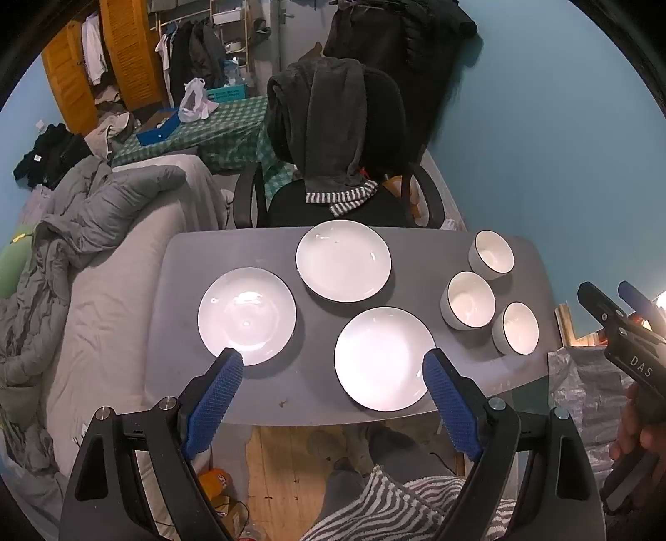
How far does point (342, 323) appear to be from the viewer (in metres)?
0.449

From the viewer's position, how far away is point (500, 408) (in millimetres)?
65

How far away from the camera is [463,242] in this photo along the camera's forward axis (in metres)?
0.551

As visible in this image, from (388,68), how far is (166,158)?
3.610 ft

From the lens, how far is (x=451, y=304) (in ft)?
1.506

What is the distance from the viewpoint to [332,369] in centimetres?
41.2

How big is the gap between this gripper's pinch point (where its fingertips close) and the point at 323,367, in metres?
0.302

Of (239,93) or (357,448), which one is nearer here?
(357,448)

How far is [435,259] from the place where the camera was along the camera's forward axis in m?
0.523

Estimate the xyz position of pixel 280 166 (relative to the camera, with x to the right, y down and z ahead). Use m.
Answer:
(-0.339, -0.763, 1.545)

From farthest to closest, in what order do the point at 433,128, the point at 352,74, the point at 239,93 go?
the point at 239,93 → the point at 433,128 → the point at 352,74

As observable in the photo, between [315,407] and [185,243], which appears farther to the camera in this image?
[185,243]

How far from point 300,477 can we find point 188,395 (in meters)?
1.015

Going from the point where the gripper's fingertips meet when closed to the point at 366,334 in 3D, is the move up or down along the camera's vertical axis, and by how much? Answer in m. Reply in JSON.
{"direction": "down", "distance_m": 0.055}

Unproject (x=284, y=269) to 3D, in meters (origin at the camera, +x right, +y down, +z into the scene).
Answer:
(-0.091, -0.023, 0.486)

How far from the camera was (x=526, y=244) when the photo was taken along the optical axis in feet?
1.880

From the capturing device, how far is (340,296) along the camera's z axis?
0.451m

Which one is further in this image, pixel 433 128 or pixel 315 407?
pixel 433 128

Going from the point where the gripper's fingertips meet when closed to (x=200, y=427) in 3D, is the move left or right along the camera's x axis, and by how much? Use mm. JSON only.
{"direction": "left", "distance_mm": 43}

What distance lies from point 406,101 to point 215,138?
109.2 centimetres

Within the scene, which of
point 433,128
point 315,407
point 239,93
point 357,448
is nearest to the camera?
point 315,407

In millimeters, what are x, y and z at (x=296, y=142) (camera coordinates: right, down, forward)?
(-113, -450, 734)

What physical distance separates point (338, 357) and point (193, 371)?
258mm

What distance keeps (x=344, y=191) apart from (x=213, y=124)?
42.51 inches

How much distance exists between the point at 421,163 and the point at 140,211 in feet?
4.467

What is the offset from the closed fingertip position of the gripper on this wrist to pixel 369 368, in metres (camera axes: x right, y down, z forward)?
(0.064, 0.112, 0.281)

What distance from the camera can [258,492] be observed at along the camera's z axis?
73.7 centimetres
